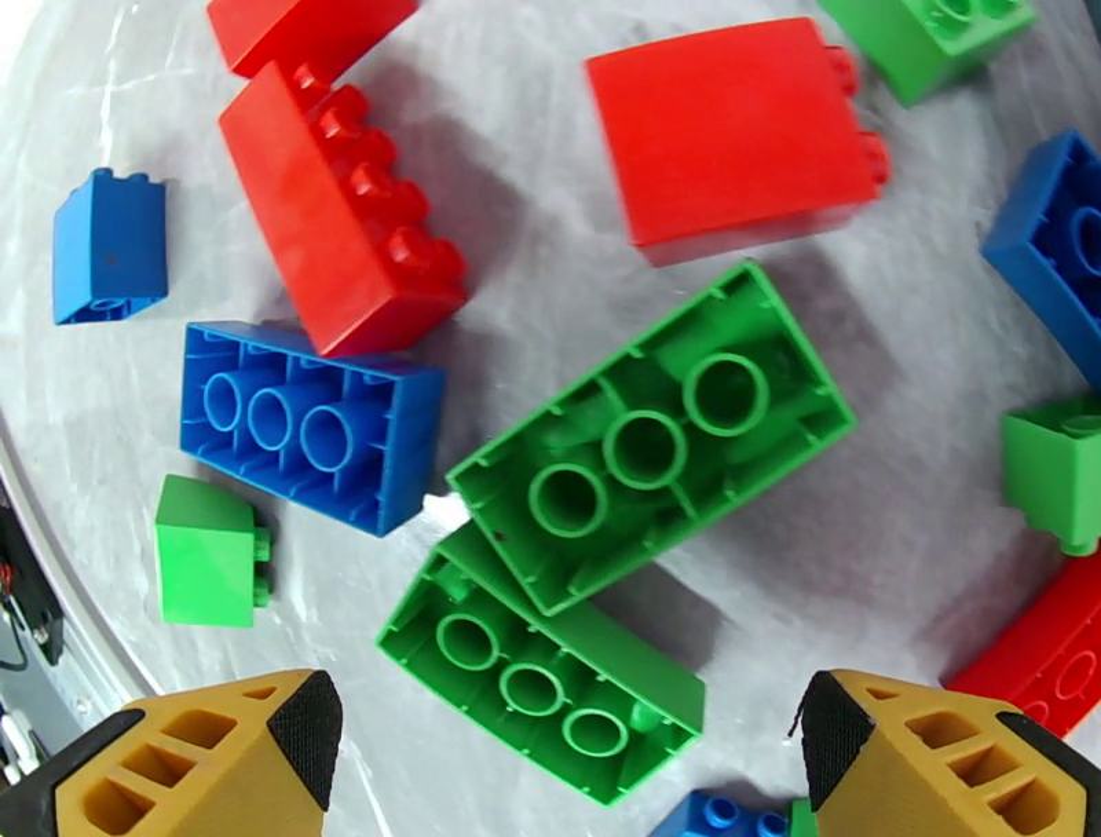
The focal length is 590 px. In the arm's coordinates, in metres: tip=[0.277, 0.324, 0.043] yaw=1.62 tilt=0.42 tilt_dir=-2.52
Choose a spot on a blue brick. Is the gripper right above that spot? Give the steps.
Blue brick: pixel (310, 424)
Spot straight below the gripper: (596, 667)
Offset right in the picture ~ -0.057 m
Offset up in the picture ~ 0.047 m
Picture right, in the arm's axes = (cos(yaw), sin(yaw)) = (cos(1.62), sin(1.62)) = (-0.049, 0.999)
Picture up, in the arm's axes = (-sin(yaw), cos(yaw)) = (-0.999, -0.049)
Move = offset right * picture right + offset up * picture up = -0.057 * (-0.049, 0.999) + 0.047 * (-0.999, -0.049) = (-0.044, -0.059) m
New position = tip + move = (0.277, 0.324) + (-0.044, -0.059) = (0.233, 0.265) m
Distance to move = sqrt((-0.044)**2 + (-0.059)**2) = 0.074 m
Lined up (within 0.02 m)? 0.074 >= 0.02, so no
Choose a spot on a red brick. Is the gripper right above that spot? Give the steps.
Red brick: pixel (344, 208)
Spot straight below the gripper: (596, 667)
Offset right in the picture ~ -0.040 m
Offset up in the picture ~ 0.085 m
Picture right, in the arm's axes = (cos(yaw), sin(yaw)) = (cos(1.62), sin(1.62)) = (-0.049, 0.999)
Picture up, in the arm's axes = (-sin(yaw), cos(yaw)) = (-0.999, -0.049)
Move = offset right * picture right + offset up * picture up = -0.040 * (-0.049, 0.999) + 0.085 * (-0.999, -0.049) = (-0.083, -0.044) m
New position = tip + move = (0.277, 0.324) + (-0.083, -0.044) = (0.194, 0.280) m
Distance to move = sqrt((-0.083)**2 + (-0.044)**2) = 0.094 m
Lined up (within 0.02 m)? 0.094 >= 0.02, so no
